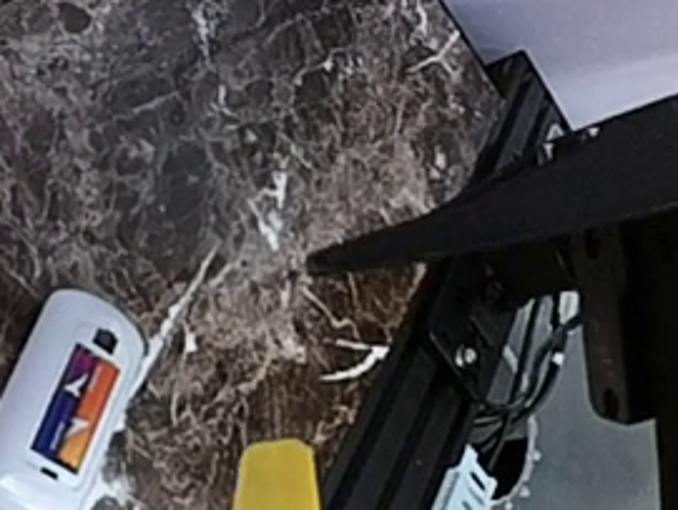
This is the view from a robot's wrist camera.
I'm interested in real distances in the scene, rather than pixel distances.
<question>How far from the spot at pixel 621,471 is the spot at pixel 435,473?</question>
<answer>They're about 26.1 cm apart.</answer>
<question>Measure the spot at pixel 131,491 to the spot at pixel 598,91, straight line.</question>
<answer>Best guess: 53.9 cm.</answer>
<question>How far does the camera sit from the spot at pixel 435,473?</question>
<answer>Estimated at 48.2 cm.</answer>
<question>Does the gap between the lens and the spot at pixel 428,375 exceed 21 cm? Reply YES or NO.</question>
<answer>YES</answer>
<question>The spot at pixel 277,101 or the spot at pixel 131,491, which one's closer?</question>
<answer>The spot at pixel 131,491 is closest.</answer>
